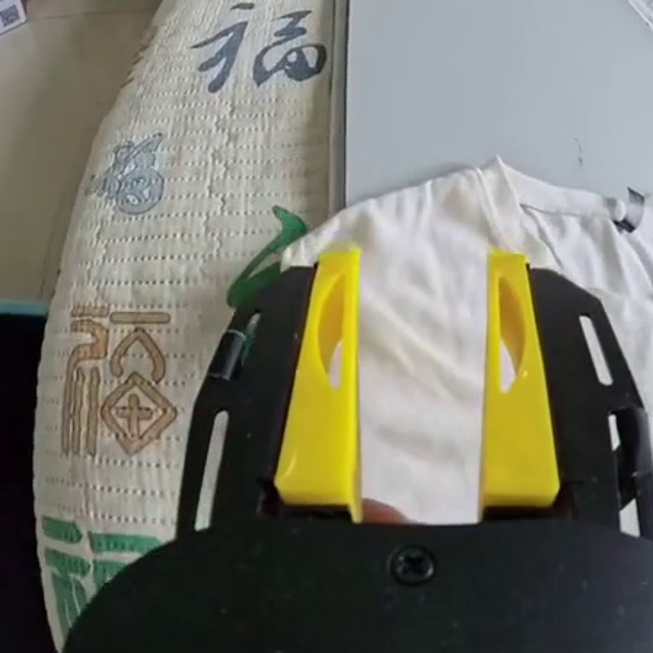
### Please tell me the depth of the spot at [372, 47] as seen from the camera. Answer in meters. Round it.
0.39 meters

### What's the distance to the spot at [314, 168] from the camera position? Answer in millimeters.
359 millimeters

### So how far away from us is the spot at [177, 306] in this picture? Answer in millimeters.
323 millimeters

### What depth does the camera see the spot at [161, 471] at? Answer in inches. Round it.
11 inches

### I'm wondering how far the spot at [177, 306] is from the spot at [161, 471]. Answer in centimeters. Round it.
12 centimeters

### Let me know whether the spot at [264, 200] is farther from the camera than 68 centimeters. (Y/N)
N

